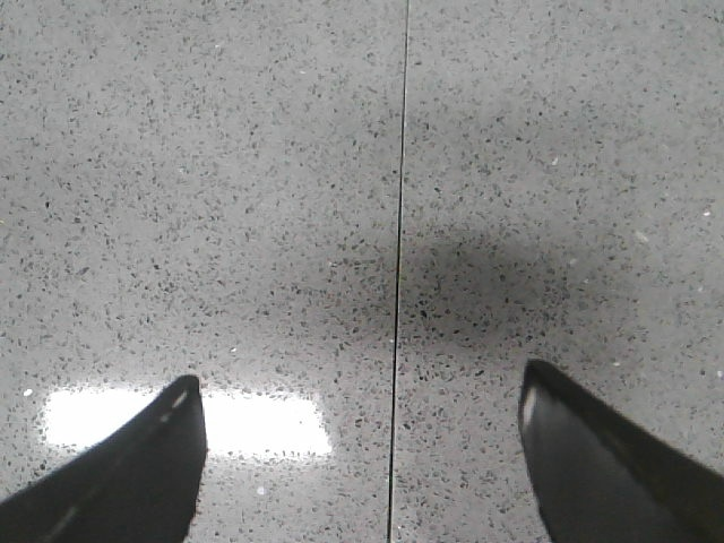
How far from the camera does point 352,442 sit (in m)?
0.27

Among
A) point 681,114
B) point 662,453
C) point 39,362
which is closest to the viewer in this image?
point 662,453

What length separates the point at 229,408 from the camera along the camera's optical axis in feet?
0.89

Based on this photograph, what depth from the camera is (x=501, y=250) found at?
283mm

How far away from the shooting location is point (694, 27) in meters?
0.30

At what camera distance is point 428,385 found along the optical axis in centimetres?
27.6

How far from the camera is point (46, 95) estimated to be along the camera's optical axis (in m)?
0.28

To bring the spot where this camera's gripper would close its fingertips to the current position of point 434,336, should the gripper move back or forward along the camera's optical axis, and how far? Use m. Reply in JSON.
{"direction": "forward", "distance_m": 0.162}

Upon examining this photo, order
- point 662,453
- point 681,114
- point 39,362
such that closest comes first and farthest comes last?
point 662,453 < point 39,362 < point 681,114

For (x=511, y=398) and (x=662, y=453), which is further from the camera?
(x=511, y=398)

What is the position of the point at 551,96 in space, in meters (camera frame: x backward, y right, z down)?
(-0.291, 0.100, -0.084)

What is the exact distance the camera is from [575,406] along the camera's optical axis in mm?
93

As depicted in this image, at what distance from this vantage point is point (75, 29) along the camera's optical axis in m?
0.28

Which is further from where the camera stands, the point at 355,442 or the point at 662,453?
the point at 355,442

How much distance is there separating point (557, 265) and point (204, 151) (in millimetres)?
188

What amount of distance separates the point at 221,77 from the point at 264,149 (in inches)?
1.70

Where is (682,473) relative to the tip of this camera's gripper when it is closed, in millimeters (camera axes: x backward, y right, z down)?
(43, 39, -4)

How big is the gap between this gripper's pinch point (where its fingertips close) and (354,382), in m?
0.16

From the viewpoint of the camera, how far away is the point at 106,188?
278 millimetres

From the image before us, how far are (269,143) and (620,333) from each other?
20.1cm

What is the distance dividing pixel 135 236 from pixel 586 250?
22.7cm

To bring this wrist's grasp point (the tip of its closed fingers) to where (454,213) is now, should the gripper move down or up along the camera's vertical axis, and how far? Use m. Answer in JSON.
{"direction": "up", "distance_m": 0.055}

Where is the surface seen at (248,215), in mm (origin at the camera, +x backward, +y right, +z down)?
(-280, -55, -22)

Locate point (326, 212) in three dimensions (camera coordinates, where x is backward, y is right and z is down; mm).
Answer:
(-281, -16, -23)

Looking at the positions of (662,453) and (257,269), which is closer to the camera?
(662,453)

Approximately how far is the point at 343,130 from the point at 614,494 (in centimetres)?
23.4

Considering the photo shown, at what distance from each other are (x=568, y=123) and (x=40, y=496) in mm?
283
